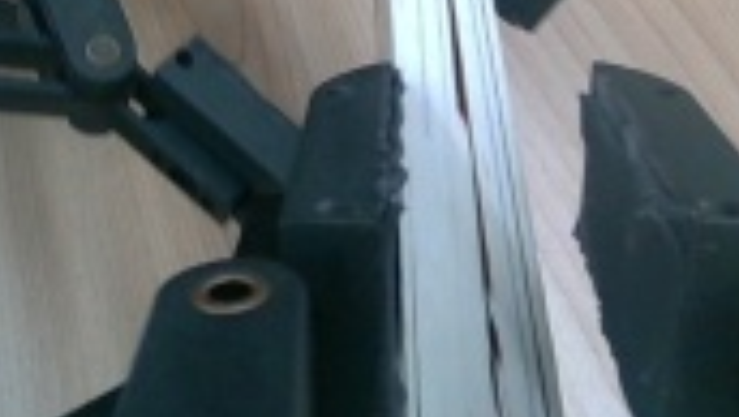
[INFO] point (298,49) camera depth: 0.27 metres
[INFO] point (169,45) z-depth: 0.27 metres
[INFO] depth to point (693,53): 0.26 metres
